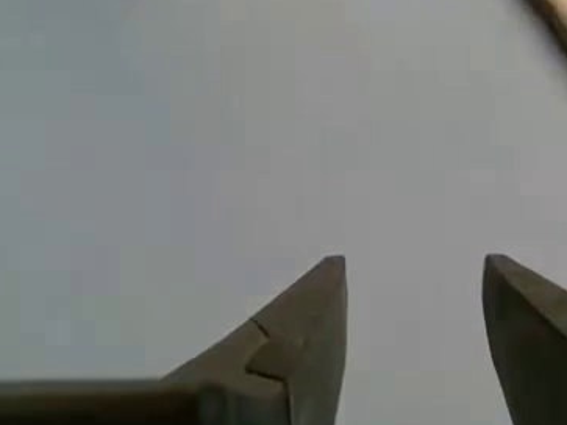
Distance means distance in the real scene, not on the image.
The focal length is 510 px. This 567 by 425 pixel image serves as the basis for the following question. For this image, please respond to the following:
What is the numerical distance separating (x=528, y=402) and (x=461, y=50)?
40.2 cm

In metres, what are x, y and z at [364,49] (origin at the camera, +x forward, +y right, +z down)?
(0.397, 0.065, -0.131)

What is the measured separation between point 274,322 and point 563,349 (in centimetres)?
4.2

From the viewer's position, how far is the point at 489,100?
1.326 feet

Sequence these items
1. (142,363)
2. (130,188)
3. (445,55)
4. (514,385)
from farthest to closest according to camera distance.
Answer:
(445,55), (130,188), (142,363), (514,385)

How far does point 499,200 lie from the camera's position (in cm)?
35.8

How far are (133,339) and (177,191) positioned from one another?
0.09 meters

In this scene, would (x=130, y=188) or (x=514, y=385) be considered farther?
(x=130, y=188)

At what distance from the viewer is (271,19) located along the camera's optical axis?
0.39 m

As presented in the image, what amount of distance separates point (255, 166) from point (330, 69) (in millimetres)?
107

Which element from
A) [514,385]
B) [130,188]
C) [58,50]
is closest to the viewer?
[514,385]

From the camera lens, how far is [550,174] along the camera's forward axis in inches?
15.05

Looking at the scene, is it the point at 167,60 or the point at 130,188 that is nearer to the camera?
the point at 130,188

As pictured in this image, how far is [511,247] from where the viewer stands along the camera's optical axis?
341 mm

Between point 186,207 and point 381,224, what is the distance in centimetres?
12.1

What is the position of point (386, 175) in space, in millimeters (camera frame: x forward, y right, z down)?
(345, 72, -26)

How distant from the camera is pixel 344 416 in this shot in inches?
10.56

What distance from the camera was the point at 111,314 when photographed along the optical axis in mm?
269

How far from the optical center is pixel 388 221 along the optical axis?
329mm

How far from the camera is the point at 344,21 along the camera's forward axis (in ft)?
1.33

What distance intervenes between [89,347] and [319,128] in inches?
7.50

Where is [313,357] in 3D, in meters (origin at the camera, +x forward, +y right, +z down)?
(0.071, 0.004, 0.020)

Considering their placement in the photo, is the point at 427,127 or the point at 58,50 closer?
the point at 58,50
